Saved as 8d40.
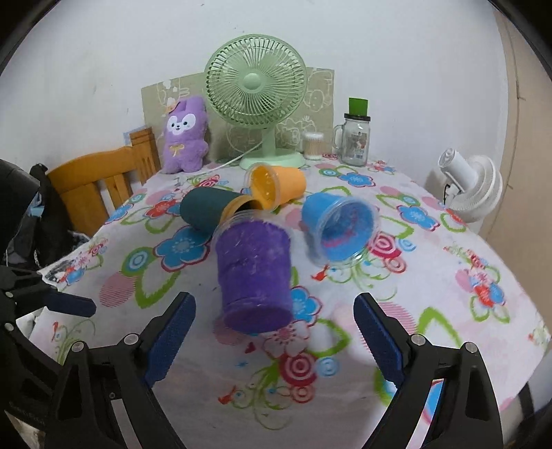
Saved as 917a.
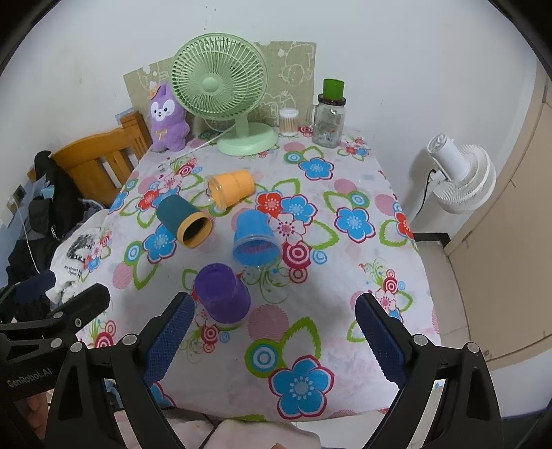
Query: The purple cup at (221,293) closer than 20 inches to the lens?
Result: Yep.
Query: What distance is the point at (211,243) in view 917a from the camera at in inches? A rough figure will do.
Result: 15 inches.
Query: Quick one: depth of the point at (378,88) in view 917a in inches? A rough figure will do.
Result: 19 inches.
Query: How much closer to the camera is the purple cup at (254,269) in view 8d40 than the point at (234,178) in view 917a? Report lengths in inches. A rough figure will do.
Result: 9 inches.
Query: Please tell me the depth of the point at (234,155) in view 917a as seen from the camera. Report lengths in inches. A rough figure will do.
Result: 21 inches.
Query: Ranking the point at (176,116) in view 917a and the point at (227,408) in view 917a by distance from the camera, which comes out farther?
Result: The point at (176,116) in view 917a.
